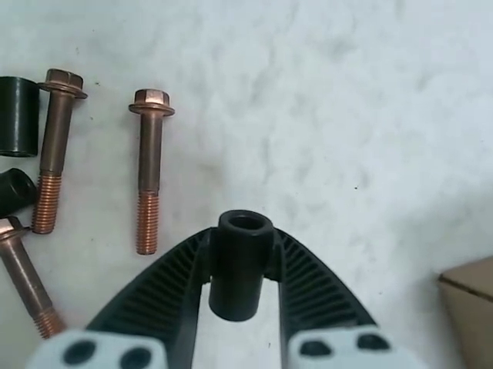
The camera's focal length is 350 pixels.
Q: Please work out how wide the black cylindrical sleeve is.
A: Somewhere near 1.9 cm.
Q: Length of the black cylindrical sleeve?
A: About 4.0 cm, I think.
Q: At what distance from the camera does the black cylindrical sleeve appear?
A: Around 12.1 cm.
